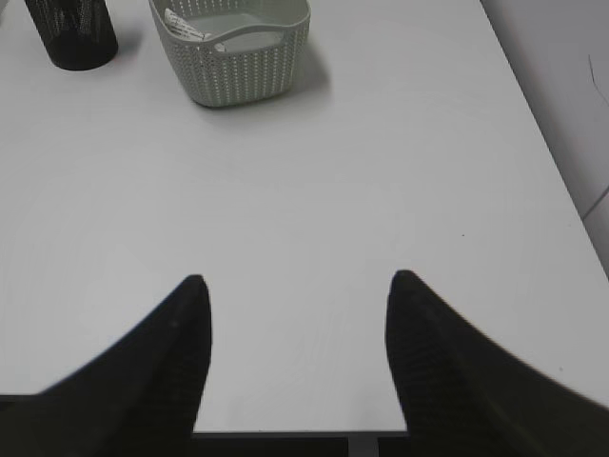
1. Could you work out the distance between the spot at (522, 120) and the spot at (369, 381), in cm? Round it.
33 centimeters
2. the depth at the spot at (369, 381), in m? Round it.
0.33 meters
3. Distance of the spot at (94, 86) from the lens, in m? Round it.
0.52 meters
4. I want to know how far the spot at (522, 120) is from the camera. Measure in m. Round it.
0.50 meters
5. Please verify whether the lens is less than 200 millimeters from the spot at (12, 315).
No
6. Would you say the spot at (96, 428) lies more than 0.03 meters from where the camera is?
Yes
